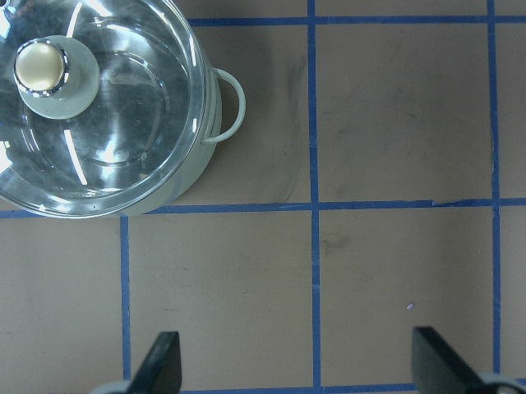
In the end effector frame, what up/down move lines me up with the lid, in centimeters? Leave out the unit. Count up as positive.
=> 15.6
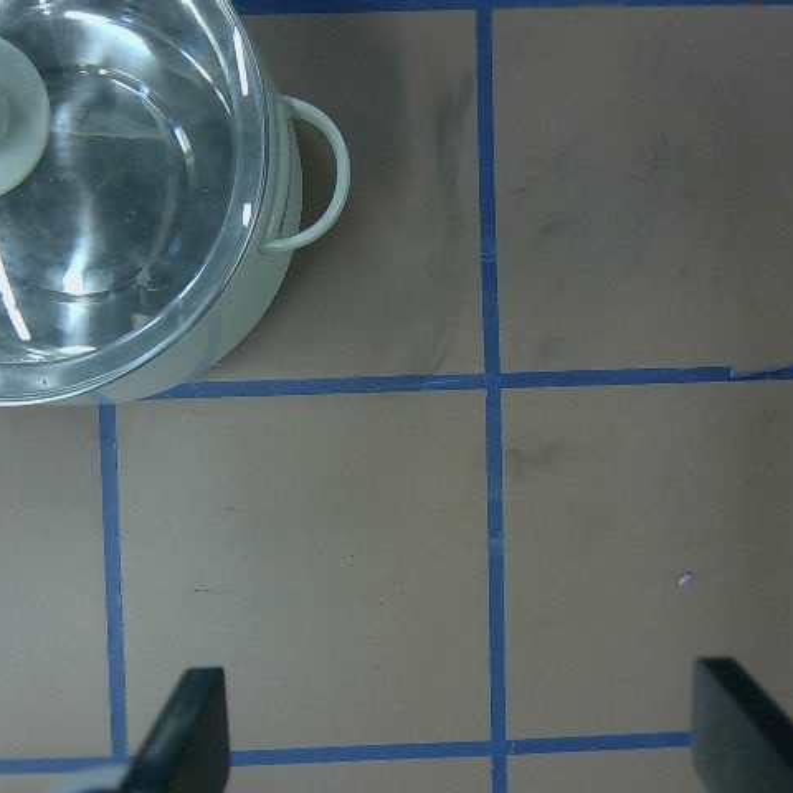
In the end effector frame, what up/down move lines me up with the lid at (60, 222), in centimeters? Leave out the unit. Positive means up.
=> 12.4
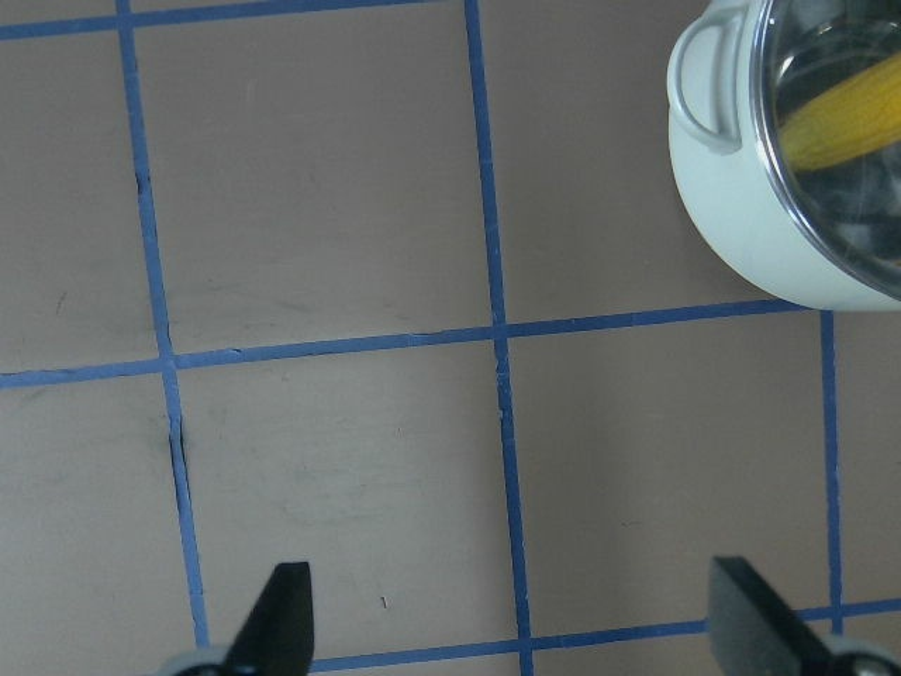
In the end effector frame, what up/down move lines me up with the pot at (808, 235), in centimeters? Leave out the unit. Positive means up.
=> 9.2
